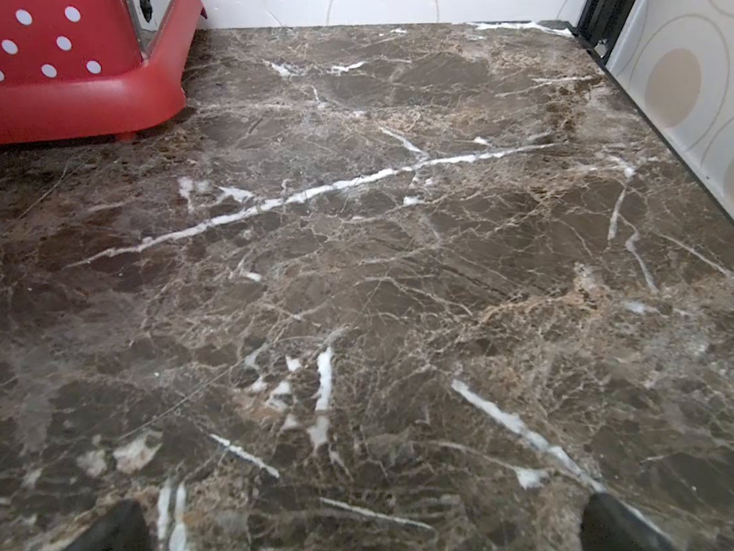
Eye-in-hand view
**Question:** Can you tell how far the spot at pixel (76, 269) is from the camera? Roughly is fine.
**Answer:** Around 21 cm.

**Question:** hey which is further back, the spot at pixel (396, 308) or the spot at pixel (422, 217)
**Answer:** The spot at pixel (422, 217).

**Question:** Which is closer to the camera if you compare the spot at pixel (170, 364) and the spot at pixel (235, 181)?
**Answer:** The spot at pixel (170, 364).

